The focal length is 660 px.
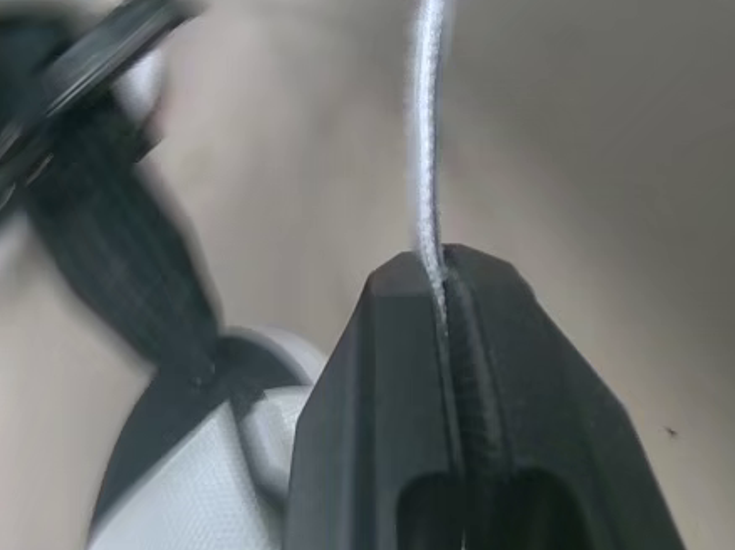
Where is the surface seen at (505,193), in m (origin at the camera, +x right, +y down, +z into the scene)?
(0.037, -0.022, 0.176)

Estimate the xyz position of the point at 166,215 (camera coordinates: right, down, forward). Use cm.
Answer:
(-5.0, -1.5, 16.8)

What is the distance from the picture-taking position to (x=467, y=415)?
0.065 m

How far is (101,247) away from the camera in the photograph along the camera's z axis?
163 mm

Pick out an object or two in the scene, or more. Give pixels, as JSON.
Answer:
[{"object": "thin white strap", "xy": [425, 126]}]

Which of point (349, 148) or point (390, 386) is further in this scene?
point (349, 148)

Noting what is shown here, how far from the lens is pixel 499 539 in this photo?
0.063m

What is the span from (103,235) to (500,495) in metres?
0.131

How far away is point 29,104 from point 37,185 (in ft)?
0.073

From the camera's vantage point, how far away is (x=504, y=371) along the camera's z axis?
6.6 cm

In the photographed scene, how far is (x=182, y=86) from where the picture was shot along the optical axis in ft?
0.971

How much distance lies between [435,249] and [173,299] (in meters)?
0.089

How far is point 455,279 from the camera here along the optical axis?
0.257 feet

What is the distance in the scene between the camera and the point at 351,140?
21.9 cm

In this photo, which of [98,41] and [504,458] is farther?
[98,41]

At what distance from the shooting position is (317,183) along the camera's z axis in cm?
22.1
